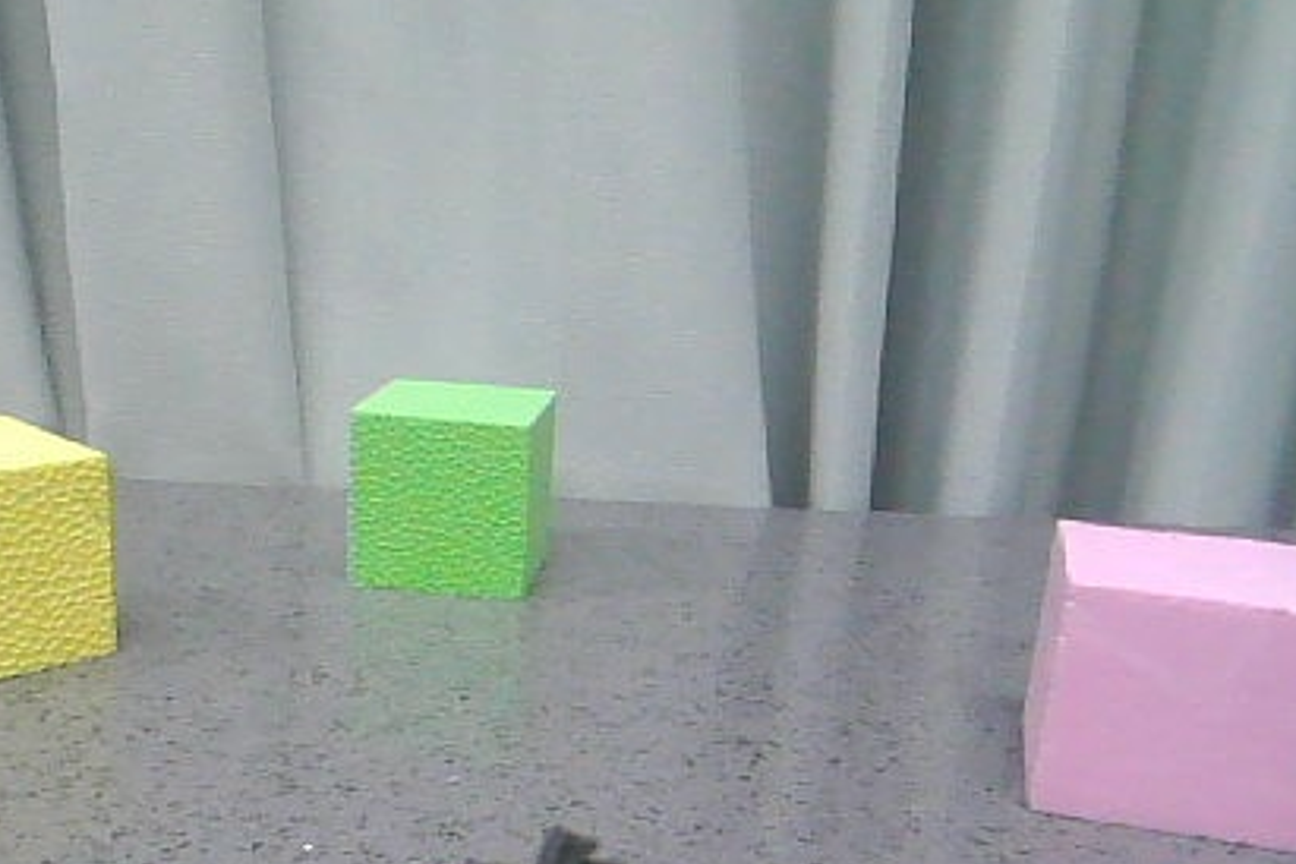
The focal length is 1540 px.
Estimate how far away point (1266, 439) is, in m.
0.656
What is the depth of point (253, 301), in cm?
62.0
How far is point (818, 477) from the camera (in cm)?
66.0
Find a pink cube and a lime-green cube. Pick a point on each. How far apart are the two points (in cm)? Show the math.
Pink cube: pixel (1190, 663), depth ≈ 36.0 cm
Lime-green cube: pixel (452, 458), depth ≈ 50.2 cm
Difference in the image plane ≈ 18.8 cm
Depth difference = 50.2 − 36.0 = 14.2 cm
Straight-line distance = √(difference in the image plane² + depth difference²) = √(18.8² + 14.2²) = 23.6 cm
